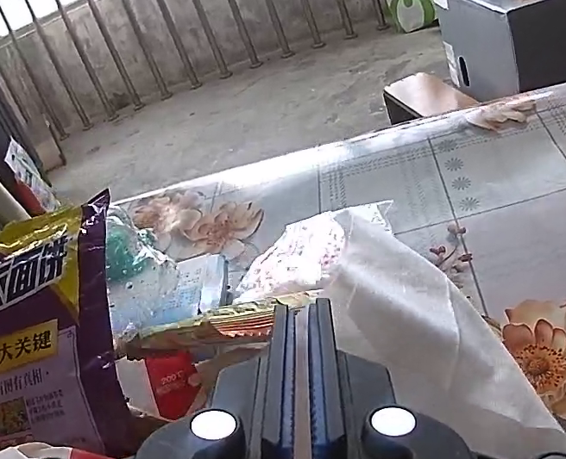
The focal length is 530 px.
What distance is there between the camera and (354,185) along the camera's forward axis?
1.390 ft

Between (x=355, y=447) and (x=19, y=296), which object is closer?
(x=355, y=447)

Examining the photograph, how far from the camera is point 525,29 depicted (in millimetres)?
850

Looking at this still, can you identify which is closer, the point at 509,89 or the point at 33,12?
the point at 509,89

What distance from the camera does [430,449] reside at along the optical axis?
7.1 cm

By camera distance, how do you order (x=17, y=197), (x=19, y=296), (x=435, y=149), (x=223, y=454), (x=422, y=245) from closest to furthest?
1. (x=223, y=454)
2. (x=19, y=296)
3. (x=422, y=245)
4. (x=435, y=149)
5. (x=17, y=197)

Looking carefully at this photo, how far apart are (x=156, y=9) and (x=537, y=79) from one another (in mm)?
1809

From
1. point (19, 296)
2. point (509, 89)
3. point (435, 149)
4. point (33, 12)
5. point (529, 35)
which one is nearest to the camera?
point (19, 296)

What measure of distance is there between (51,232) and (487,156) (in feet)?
1.034

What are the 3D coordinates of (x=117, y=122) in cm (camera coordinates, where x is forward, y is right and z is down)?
(240.3, -78.7, -49.9)

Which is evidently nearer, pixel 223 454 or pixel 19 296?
pixel 223 454

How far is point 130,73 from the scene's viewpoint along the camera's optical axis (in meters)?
2.373

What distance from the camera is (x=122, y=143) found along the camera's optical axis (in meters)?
2.145

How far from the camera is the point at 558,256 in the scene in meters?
0.293

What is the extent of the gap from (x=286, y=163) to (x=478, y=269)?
22.9 cm

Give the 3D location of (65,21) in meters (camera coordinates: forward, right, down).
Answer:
(2.205, -1.030, -0.957)

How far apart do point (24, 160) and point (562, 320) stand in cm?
176.9

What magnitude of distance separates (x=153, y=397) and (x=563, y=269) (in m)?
0.246

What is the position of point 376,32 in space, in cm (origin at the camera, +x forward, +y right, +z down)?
(219.7, 41.1, -86.5)

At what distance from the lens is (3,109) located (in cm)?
172.4

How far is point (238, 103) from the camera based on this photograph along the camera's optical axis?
2.038 metres

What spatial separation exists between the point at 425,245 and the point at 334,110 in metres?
1.427

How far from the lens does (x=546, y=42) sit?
34.13 inches
